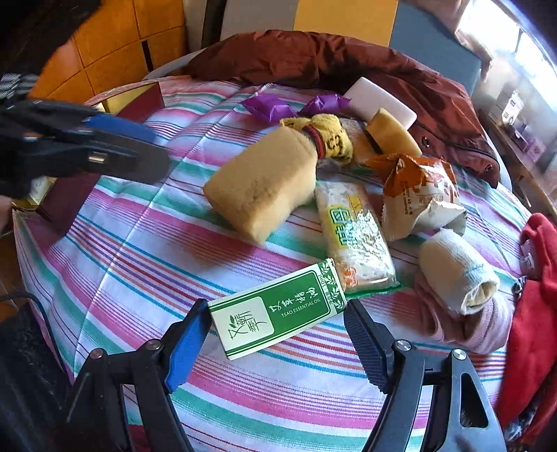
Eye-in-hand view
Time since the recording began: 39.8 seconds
Query: what depth is the striped cloth at (146, 264) at
Answer in centimeters. Answer in JSON.
Result: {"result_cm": 14.4}
Query: From the camera, how far is the green essential-oil box at (277, 308) in centimeters? Answer in JSON.
Result: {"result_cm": 10.1}
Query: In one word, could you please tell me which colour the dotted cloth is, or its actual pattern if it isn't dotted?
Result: Striped
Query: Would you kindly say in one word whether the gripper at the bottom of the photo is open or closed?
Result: Open
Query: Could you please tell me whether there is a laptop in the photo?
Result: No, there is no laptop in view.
Query: Need depth of point (382, 334) from the camera. Answer in centimeters. Answer in JSON.
Result: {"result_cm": 7.8}
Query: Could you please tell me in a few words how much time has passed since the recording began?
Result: 39.8 seconds
